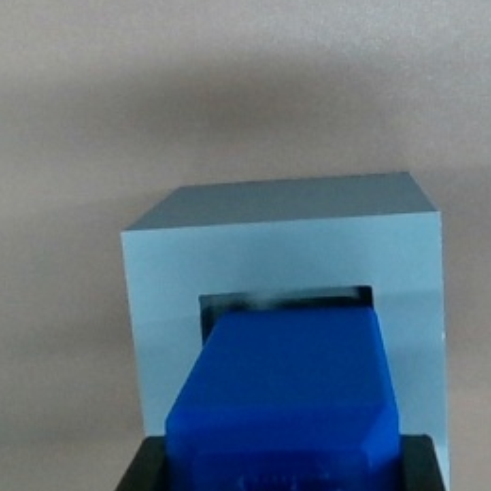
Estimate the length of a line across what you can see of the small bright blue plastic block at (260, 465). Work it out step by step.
Physical span ~ 4.5 cm
Edges: (171, 474), (400, 453)
Span in pixels = sqrt((400 - 171)**2 + (474 - 453)**2) = 230 px
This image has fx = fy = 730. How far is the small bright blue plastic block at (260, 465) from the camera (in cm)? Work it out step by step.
Distance from the camera = focal length * physical span / span in pixels = 730 * 4.5 / 230 = 14.3 cm
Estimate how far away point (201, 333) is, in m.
0.214
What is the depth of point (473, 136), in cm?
28.2
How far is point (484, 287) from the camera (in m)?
0.292
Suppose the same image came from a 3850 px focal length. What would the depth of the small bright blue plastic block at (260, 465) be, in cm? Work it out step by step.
Distance from the camera = focal length * physical span / span in pixels = 3850 * 4.5 / 230 = 75.3 cm
